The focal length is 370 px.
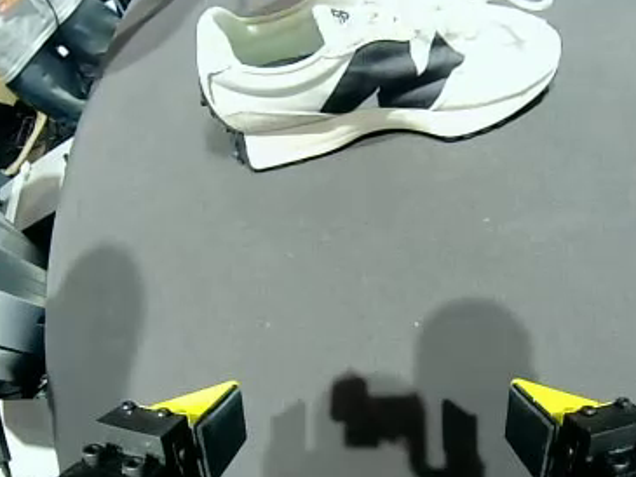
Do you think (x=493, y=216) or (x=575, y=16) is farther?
(x=575, y=16)

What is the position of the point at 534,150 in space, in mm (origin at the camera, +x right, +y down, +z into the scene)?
(166, -72, 248)

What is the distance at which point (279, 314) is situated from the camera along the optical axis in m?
0.246

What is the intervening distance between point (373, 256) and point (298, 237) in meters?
0.056

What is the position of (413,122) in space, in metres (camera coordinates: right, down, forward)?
(0.070, -0.088, 0.262)

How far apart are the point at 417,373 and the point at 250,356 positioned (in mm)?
111

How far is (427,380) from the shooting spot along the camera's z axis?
0.677 ft

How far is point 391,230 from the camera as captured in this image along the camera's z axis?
25.0cm

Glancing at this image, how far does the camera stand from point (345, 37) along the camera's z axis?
207 millimetres

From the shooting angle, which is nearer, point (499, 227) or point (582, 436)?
point (582, 436)

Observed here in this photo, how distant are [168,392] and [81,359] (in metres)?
0.108

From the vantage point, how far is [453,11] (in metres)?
0.210

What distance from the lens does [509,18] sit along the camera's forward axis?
0.754ft

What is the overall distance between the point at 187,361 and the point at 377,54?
0.807 ft

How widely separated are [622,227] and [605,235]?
0.066 feet

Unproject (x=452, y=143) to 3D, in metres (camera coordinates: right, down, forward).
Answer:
(0.102, -0.075, 0.266)

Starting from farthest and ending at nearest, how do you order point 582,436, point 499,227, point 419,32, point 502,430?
point 499,227, point 419,32, point 502,430, point 582,436

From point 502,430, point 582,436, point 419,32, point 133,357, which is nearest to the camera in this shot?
point 582,436

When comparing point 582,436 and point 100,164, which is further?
point 100,164

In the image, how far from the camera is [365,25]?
20.3 centimetres

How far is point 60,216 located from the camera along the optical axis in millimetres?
347

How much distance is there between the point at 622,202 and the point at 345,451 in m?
0.273

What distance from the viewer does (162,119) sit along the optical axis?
0.357 meters
